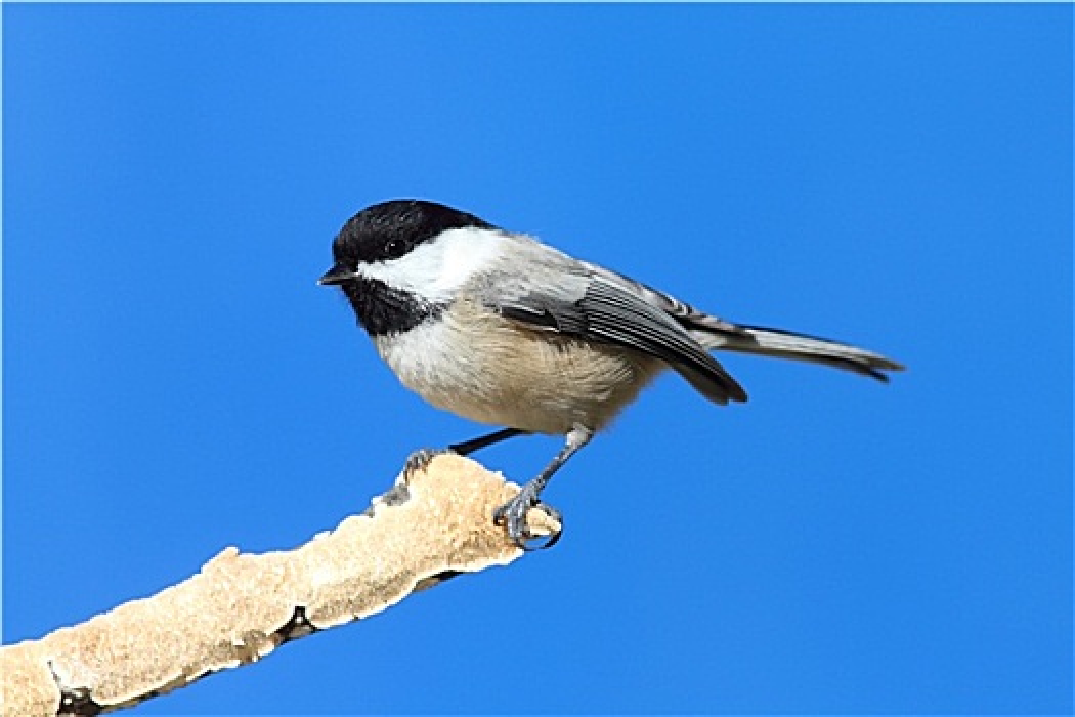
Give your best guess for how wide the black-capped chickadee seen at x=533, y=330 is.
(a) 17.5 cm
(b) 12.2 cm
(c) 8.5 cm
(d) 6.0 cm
(d)

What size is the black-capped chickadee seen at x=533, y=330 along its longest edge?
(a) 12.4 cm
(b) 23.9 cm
(a)

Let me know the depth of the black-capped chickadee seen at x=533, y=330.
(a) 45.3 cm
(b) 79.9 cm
(a)

